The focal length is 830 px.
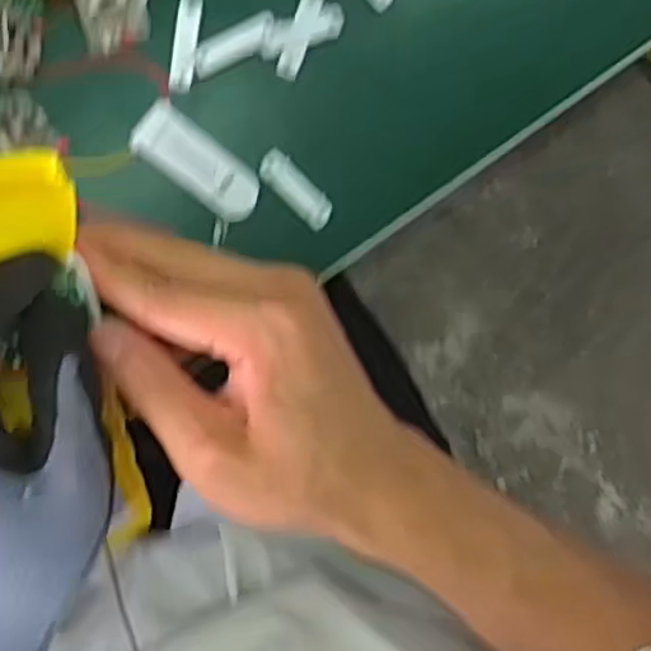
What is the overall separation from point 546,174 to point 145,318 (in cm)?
97.2

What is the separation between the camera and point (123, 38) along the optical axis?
33.0cm

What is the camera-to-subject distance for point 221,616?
0.402m

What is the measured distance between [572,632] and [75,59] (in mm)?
312

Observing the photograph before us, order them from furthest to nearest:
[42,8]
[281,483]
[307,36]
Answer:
1. [307,36]
2. [42,8]
3. [281,483]

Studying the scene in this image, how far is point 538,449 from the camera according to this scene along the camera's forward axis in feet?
3.914

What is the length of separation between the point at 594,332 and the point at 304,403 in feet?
3.278

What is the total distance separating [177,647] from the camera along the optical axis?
15.50 inches

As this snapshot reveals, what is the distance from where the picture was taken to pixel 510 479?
1.184m

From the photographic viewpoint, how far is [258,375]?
27.4 centimetres

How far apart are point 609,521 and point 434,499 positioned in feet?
3.196

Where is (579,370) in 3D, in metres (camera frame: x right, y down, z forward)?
(0.346, 0.057, 1.206)

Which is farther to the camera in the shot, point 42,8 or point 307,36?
point 307,36

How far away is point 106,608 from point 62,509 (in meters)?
0.154

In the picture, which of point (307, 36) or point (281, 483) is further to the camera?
point (307, 36)

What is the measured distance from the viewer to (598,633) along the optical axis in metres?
0.370

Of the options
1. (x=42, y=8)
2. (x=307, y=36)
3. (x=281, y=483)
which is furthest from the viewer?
(x=307, y=36)

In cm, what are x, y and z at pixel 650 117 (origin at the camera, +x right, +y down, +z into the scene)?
(44.9, -29.4, 118.7)

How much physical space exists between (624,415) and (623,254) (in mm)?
224

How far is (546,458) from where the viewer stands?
1197 mm

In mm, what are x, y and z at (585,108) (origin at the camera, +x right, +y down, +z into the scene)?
(354, -302, 1162)

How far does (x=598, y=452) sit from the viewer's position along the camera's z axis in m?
1.219
